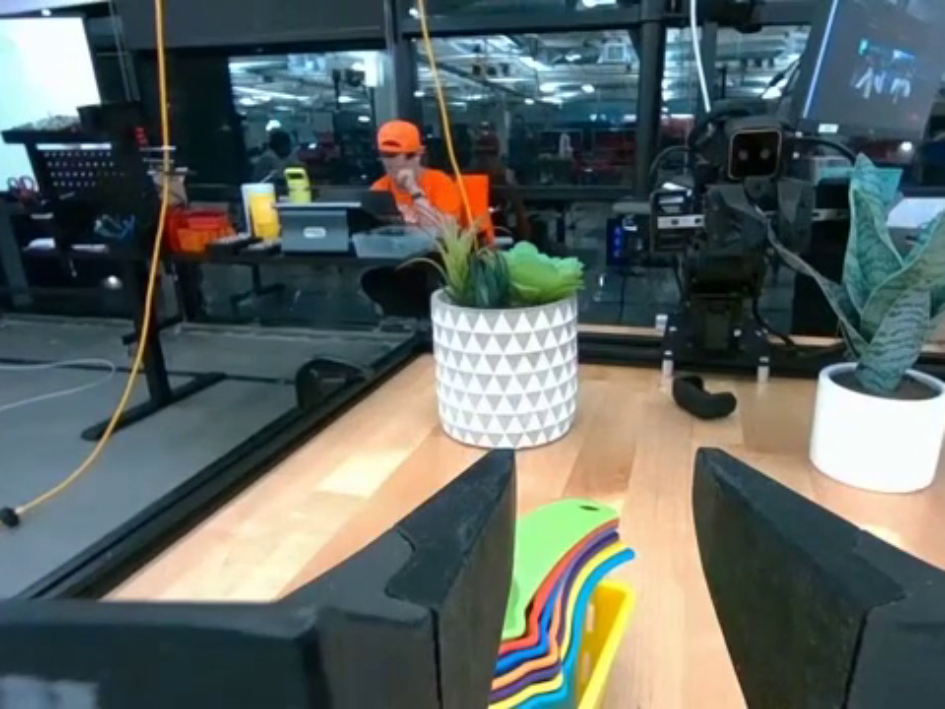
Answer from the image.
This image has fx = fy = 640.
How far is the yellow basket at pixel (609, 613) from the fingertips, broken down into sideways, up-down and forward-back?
Roughly 19 mm to the right, 145 mm down and 129 mm forward.
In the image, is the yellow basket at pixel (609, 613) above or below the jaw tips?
The yellow basket at pixel (609, 613) appears below the jaw tips in the image.
